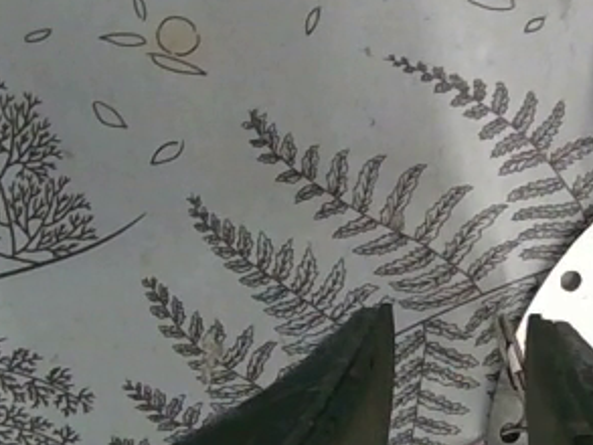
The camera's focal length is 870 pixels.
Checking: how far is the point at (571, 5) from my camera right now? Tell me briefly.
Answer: Relative to the camera, the point at (571, 5) sits at a depth of 0.161 m.
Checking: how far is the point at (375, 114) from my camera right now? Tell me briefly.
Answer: Relative to the camera, the point at (375, 114) sits at a depth of 0.167 m.
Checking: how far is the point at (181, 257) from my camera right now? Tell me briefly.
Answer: Relative to the camera, the point at (181, 257) sits at a depth of 0.174 m.
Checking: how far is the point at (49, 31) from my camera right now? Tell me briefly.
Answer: Relative to the camera, the point at (49, 31) sits at a depth of 0.168 m.
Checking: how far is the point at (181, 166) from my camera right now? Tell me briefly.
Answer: Relative to the camera, the point at (181, 166) sits at a depth of 0.171 m.
